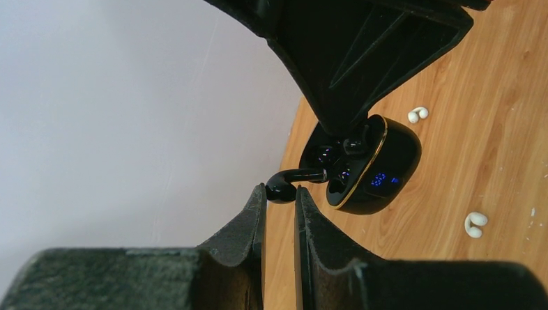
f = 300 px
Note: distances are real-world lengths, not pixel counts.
Q: Work out how far point (232,226) is from point (386,186).
A: 8.4 cm
Q: distance camera point (60,71)
A: 49.8 cm
Q: Between point (323,156) and point (230,8), which is nearer the lens?
A: point (230,8)
Q: camera distance: point (152,217) less than point (375,129)? True or false?
A: false
Q: Check whether the distance from the camera to point (386,186) is below 6.4 cm. True or false?
A: false
Q: What is the distance between point (152,217) and point (60,71), measured point to point?
A: 30.0 cm
